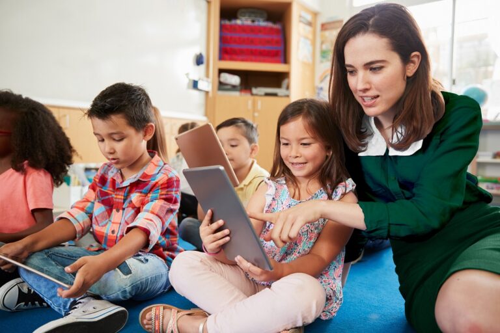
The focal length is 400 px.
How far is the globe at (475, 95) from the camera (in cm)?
308.0
